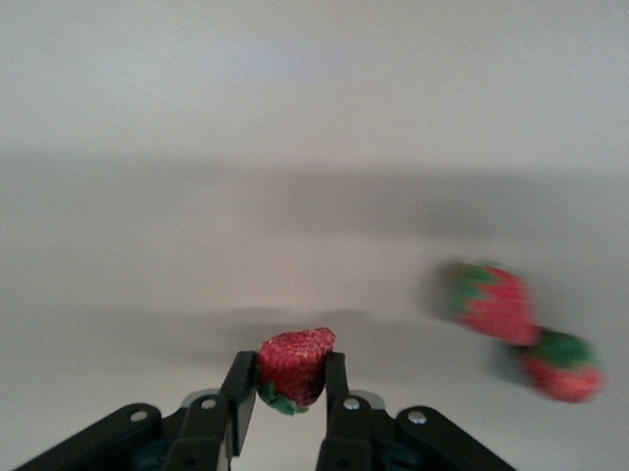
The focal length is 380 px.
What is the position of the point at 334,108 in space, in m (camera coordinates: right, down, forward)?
(0.008, -0.058, 0.170)

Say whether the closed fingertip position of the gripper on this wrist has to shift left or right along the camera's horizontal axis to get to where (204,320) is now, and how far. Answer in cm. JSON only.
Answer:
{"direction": "left", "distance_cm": 4.8}

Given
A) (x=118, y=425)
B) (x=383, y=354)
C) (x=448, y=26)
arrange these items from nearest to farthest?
(x=118, y=425) → (x=448, y=26) → (x=383, y=354)

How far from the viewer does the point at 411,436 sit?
102 millimetres

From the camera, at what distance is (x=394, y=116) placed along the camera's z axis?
17.1 cm

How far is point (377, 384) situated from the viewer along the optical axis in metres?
0.21

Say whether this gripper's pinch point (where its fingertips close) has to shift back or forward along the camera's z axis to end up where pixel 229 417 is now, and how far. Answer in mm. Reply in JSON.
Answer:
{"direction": "back", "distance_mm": 45}

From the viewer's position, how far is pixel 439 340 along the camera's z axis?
202 mm

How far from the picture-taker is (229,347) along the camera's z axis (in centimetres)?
20.3

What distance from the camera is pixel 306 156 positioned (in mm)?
176

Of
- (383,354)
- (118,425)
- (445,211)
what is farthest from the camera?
(383,354)

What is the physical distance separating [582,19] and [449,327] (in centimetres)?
15.2

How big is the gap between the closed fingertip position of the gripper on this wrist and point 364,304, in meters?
0.05

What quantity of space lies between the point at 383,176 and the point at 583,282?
118 millimetres

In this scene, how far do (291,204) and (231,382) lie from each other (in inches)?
3.33

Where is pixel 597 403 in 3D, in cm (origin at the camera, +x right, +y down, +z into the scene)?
(15.7, 9.4, 21.1)

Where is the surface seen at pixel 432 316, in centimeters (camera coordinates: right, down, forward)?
(6.0, 4.1, 19.8)

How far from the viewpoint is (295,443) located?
21.9 centimetres

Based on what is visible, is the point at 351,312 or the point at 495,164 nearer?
the point at 495,164

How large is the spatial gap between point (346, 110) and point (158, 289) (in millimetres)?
128

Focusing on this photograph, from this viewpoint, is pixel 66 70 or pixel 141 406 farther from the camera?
pixel 66 70

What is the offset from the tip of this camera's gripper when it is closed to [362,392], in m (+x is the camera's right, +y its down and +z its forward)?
(0.034, 0.021, 0.032)

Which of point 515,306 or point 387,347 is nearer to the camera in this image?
point 515,306

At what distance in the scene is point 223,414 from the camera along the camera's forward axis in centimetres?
11.3

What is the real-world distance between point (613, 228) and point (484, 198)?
0.07 metres

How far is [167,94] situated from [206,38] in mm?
30

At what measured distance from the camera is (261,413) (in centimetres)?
21.4
